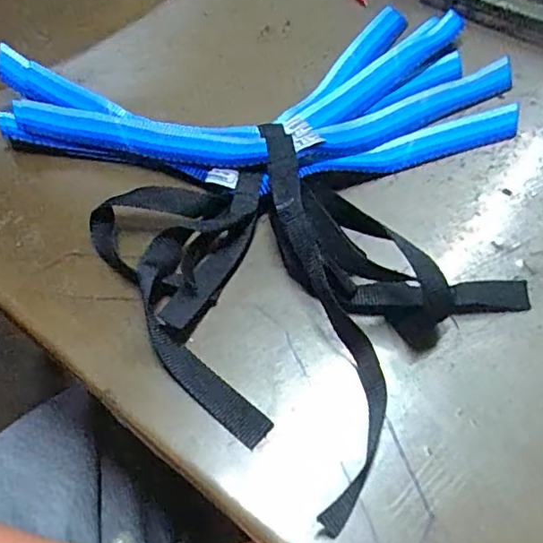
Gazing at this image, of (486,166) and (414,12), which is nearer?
(486,166)

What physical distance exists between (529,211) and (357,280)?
0.391ft

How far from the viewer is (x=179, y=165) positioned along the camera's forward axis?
0.351 metres

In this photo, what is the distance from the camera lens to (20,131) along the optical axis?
38.2 centimetres

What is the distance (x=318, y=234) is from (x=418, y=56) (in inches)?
7.30

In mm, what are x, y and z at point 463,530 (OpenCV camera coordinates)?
(82, 111, 235)

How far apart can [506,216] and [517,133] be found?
7.0 centimetres

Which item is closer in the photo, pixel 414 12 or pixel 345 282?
pixel 345 282

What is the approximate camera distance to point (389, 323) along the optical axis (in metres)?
0.290

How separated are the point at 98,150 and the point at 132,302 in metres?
0.125

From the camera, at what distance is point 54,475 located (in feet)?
1.304

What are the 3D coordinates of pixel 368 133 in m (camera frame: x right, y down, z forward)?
(0.063, -0.089, 0.358)

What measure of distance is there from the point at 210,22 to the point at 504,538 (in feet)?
1.378

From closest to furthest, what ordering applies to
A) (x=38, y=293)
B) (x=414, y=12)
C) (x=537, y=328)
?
(x=537, y=328)
(x=38, y=293)
(x=414, y=12)

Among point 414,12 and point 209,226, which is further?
point 414,12

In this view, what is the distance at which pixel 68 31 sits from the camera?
2.466 feet

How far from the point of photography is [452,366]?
0.278 m

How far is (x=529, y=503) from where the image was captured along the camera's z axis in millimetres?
241

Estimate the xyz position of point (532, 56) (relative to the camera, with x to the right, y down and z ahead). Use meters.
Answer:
(0.190, -0.157, 0.406)

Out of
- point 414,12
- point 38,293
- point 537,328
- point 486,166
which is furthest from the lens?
point 414,12

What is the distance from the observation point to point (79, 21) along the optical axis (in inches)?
27.72

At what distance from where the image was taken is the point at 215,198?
32.7 cm

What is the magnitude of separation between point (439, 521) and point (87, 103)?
1.083 feet
